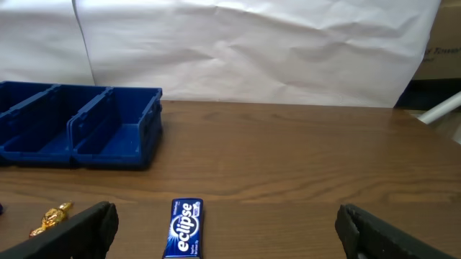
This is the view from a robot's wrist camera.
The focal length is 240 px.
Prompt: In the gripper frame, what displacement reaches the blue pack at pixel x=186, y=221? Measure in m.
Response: Left by 0.051 meters, down by 0.143 meters, forward by 0.113 meters.

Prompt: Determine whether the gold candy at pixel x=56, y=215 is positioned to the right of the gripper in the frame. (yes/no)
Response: No.

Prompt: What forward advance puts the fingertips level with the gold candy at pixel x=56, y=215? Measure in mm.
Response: 118 millimeters.

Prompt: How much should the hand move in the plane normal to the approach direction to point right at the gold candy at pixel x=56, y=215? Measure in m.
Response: Left by 0.205 meters, down by 0.143 meters.

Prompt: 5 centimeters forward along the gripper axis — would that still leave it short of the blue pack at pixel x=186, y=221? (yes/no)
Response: Yes.

